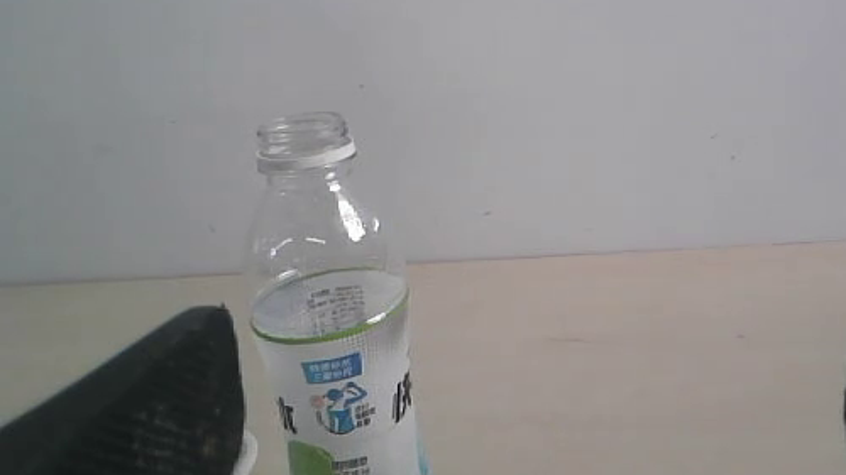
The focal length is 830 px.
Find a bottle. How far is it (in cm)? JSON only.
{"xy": [325, 267], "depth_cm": 35.2}
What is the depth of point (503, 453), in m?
0.47
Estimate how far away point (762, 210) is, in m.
0.70
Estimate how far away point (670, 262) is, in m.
0.68
